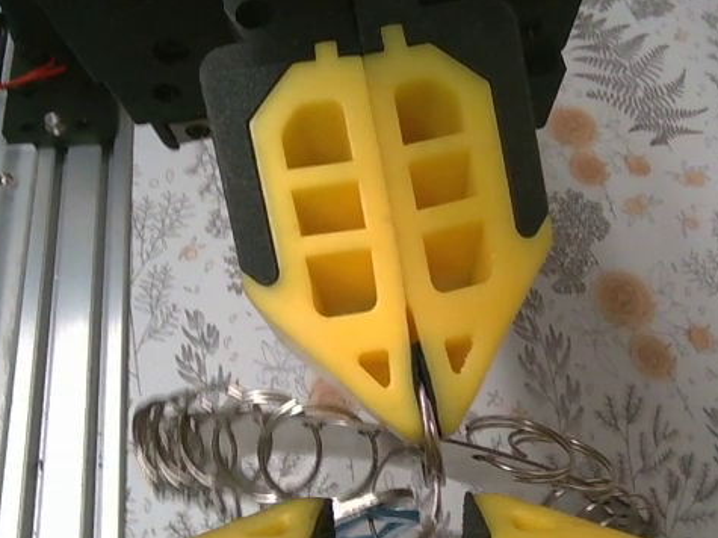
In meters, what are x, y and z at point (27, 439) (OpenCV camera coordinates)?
(-0.178, 0.092, 0.321)

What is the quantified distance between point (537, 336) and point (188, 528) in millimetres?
226

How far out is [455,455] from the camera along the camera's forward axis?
1.045 ft

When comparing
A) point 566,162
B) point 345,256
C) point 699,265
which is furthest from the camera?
point 566,162

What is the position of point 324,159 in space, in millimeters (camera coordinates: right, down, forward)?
(-6, -19, 104)

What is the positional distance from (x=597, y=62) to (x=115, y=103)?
376 mm

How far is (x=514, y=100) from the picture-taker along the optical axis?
9.5cm

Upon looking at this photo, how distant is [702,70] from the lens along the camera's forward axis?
0.48m

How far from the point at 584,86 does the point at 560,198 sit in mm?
117

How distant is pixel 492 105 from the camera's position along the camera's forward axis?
0.10 metres

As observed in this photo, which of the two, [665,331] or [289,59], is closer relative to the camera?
[289,59]

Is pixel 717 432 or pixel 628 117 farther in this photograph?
pixel 628 117

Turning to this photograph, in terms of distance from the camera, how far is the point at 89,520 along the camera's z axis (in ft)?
0.99

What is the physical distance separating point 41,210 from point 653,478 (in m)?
0.41

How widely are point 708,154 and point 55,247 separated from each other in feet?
1.54

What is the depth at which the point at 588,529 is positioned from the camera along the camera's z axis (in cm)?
7.3

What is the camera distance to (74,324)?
0.35 m

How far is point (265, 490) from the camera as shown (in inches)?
12.20

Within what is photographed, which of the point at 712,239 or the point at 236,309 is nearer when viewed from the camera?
the point at 236,309

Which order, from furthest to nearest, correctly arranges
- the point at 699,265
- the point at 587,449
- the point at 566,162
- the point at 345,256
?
1. the point at 566,162
2. the point at 699,265
3. the point at 587,449
4. the point at 345,256

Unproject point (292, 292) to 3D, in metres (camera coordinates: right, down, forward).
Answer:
(-0.010, 0.004, 0.094)

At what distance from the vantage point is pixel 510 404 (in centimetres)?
33.8

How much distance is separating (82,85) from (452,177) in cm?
41.1
